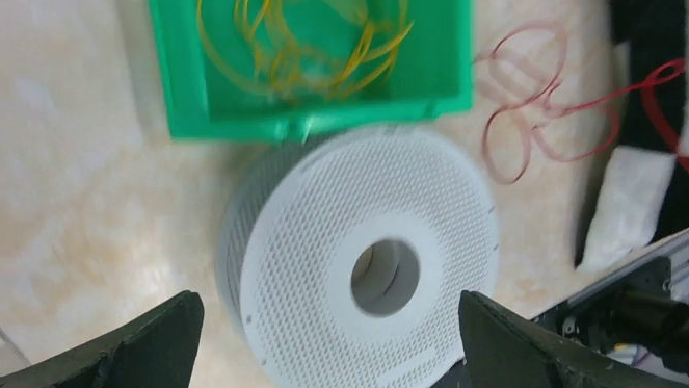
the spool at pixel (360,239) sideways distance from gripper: Right by 1.9 centimetres.
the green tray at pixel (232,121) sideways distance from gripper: Left by 5.3 centimetres.
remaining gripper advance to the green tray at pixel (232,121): 12.3 centimetres.
